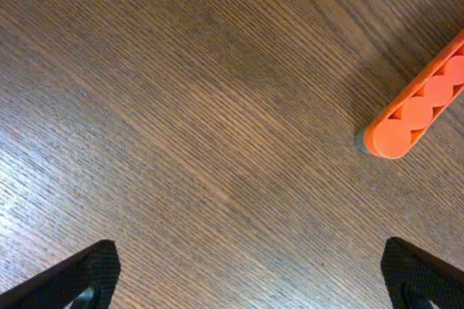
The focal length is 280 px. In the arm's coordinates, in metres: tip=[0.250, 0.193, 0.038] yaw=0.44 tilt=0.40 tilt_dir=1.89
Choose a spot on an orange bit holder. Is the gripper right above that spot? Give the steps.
Orange bit holder: at (387, 137)
Spot straight below the gripper: (245, 213)
Offset right in the image ≈ 0.063 m
Offset up in the image ≈ 0.040 m
Image right, in the arm's axes = (cos(yaw), sin(yaw)) = (cos(0.44), sin(0.44)) = (0.905, 0.426)
Image up, in the arm's axes = (-sin(yaw), cos(yaw)) = (-0.426, 0.905)
Move = offset right · image right + offset up · image up = 0.063 · (0.905, 0.426) + 0.040 · (-0.426, 0.905) = (0.040, 0.063) m
Target = tip + move = (0.250, 0.193) + (0.040, 0.063) = (0.290, 0.256) m
Distance to move = √(0.040² + 0.063²) = 0.075 m
Lined up (within 0.02 m)? 0.075 ≥ 0.02, so no
